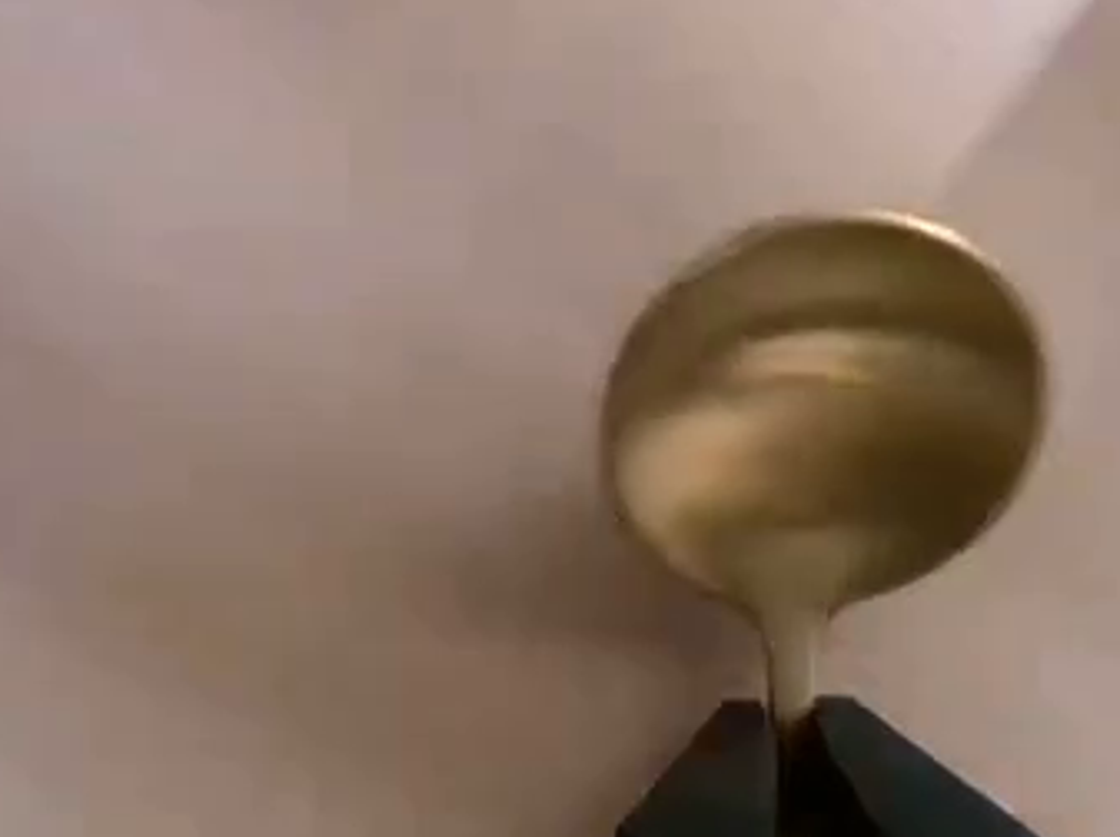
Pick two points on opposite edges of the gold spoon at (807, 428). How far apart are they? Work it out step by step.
Real span ≈ 3.9 cm
Edges: (686, 576), (963, 240)
Span in the image = sqrt((963 - 686)^2 + (576 - 240)^2) = 435 px
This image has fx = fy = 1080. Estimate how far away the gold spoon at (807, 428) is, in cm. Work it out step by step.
Distance = focal length * real span / span in the image = 1080 * 3.9 / 435 = 9.7 cm
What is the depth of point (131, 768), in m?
0.102
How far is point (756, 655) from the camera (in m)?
0.108
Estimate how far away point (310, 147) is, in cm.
9.4
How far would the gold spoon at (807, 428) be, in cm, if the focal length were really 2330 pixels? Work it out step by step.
Distance = focal length * real span / span in the image = 2330 * 3.9 / 435 = 20.9 cm
